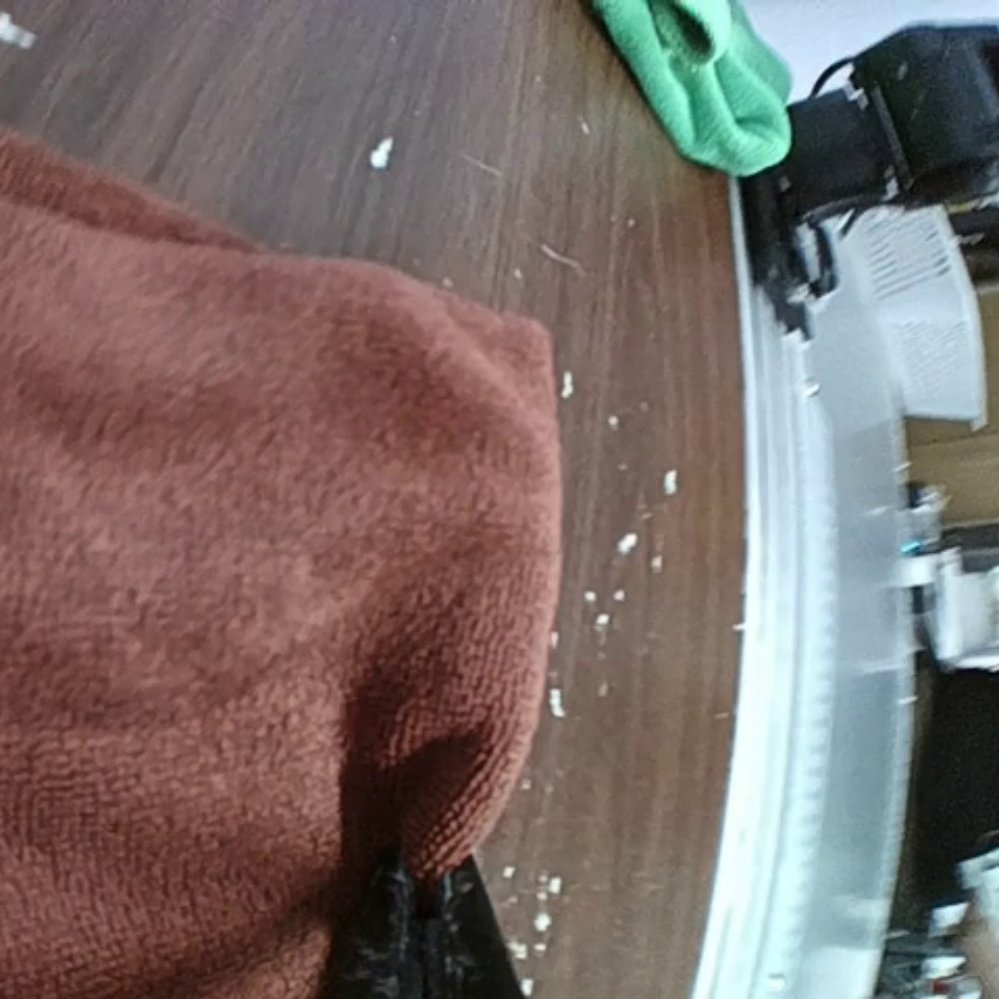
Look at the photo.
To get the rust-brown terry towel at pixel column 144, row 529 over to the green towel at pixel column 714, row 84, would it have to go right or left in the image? right
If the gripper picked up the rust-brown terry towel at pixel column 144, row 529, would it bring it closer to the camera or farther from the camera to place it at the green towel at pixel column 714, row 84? farther
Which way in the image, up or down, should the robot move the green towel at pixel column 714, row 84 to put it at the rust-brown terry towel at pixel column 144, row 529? down
